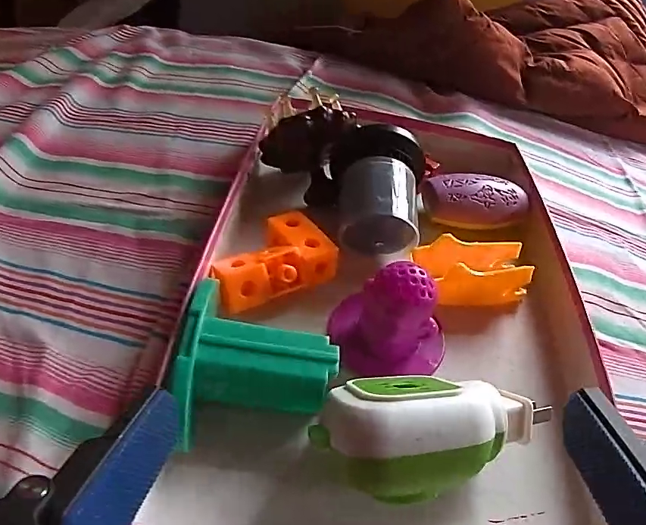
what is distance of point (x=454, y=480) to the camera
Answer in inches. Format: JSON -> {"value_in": 6}
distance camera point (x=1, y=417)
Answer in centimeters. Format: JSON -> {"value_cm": 17}
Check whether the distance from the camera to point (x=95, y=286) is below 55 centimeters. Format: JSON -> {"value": true}
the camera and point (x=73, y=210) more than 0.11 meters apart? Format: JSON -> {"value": true}
